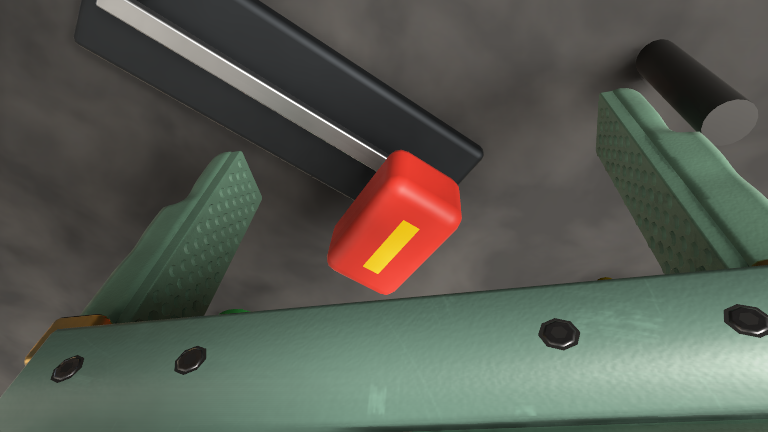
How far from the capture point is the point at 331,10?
0.530 ft

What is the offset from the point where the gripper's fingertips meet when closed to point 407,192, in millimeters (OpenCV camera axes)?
(-2, 14, -13)

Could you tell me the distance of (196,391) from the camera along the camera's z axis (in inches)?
2.46

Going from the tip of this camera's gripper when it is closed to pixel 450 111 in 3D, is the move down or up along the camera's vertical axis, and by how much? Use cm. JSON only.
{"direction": "up", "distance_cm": 1.9}

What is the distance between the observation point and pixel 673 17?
154mm

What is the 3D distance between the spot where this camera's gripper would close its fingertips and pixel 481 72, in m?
0.04

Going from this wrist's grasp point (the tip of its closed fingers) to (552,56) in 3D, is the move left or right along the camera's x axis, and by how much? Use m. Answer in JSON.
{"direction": "right", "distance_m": 0.050}

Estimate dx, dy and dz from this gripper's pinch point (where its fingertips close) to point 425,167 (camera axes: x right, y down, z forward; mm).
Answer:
(4, 5, 0)

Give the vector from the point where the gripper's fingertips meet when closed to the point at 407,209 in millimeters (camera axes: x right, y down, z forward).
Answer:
(-2, 19, -10)

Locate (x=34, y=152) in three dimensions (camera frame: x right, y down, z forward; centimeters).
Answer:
(-15.4, -2.8, 20.7)

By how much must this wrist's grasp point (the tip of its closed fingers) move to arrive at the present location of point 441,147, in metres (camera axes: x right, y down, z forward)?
(0.013, -0.005, 0.030)

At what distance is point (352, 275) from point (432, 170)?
0.04 meters

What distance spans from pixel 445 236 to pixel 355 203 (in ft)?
0.11

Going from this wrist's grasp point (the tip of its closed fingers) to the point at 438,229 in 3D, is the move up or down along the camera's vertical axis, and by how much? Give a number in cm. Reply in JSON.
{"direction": "down", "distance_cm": 2.5}

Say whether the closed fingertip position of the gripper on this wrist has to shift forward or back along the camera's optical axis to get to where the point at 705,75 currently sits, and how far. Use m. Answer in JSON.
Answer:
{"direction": "back", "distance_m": 0.019}

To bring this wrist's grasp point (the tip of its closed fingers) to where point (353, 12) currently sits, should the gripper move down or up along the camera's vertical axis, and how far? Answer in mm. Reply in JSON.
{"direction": "up", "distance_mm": 49}

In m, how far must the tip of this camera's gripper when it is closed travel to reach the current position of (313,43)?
0.05

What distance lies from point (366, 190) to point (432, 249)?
0.095 feet

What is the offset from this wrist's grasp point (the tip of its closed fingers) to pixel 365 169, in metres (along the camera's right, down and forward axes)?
(-0.017, 0.002, 0.039)

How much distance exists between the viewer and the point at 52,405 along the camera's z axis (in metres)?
0.07
